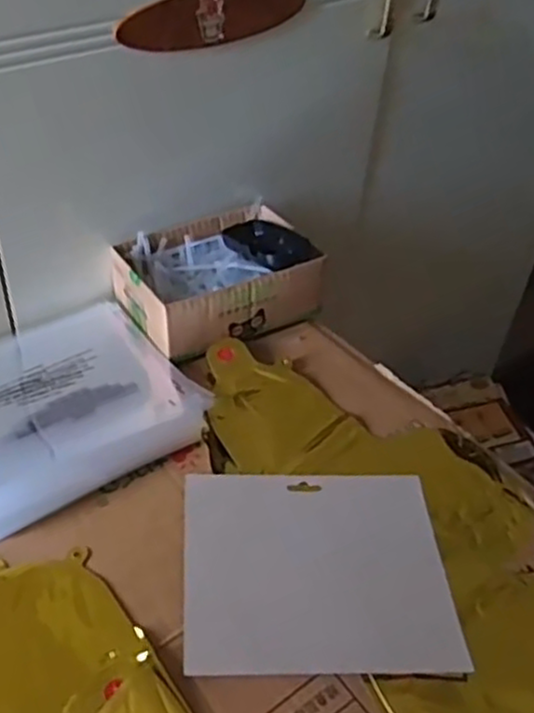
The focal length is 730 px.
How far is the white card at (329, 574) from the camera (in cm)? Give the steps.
Edge pixels: (183, 582), (449, 583)
Physical size ~ 19.7 cm
Size in the image = sqrt((449 - 183)**2 + (583 - 582)**2) = 266 px
Distance from the camera = focal length * physical size / size in the image = 730 * 19.7 / 266 = 54.1 cm
